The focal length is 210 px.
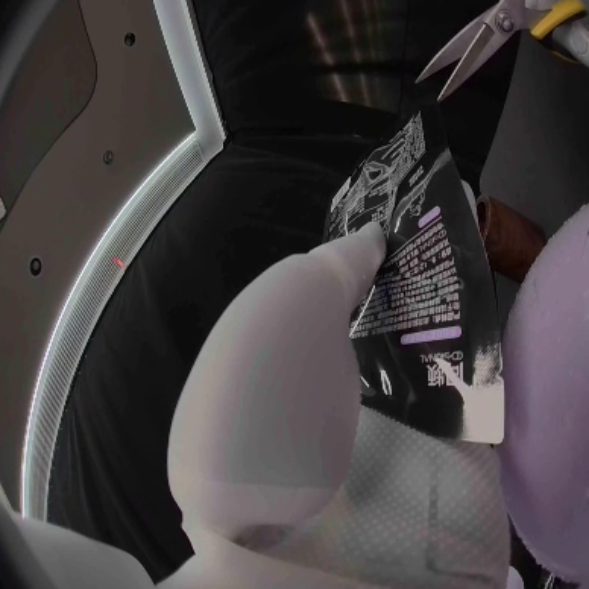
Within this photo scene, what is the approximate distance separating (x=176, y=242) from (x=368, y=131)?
111.7 cm

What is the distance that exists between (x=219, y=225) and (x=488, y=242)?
1032 mm

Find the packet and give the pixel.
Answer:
[416, 257]

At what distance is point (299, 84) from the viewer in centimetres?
85.7

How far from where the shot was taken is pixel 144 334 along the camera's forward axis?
79.0 centimetres

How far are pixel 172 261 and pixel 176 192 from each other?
18.43 inches

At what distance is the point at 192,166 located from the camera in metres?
1.19

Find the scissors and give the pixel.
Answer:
(501, 23)

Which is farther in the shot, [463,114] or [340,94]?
[340,94]

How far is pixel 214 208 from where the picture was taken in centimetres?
104.4

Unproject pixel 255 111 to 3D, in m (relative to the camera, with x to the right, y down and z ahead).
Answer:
(-0.261, -0.893, 1.071)

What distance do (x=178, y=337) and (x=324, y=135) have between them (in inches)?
43.34

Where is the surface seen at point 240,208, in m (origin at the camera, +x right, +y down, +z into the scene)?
(-0.277, -0.345, 0.993)

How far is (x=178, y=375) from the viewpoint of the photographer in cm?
69.0

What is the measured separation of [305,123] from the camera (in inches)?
40.55

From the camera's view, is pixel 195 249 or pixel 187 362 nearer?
pixel 187 362

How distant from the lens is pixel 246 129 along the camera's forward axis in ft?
3.95

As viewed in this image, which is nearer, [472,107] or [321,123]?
[472,107]

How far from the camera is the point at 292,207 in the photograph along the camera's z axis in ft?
3.00
